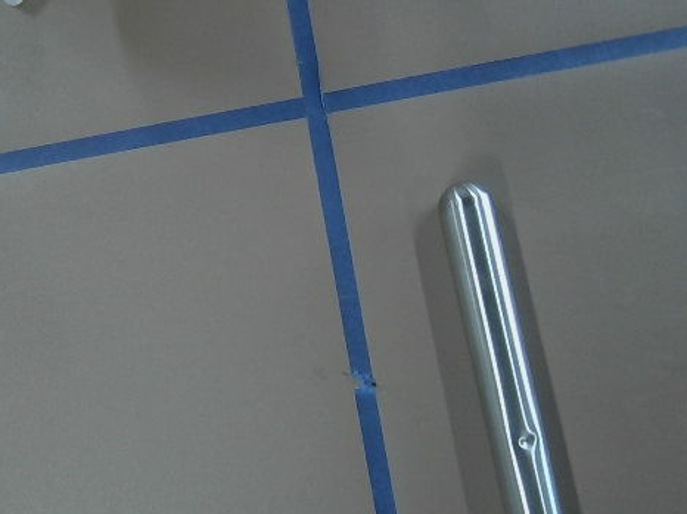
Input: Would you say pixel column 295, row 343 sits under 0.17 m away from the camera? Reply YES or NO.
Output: NO
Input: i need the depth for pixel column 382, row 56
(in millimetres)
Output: Around 335 mm
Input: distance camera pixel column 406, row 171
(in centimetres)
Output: Around 33.4 cm
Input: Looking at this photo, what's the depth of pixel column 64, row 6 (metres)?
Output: Around 0.332 m
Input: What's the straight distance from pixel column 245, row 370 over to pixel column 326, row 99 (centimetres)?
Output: Around 13.7 cm
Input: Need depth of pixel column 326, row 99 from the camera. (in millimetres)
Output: Around 334 mm
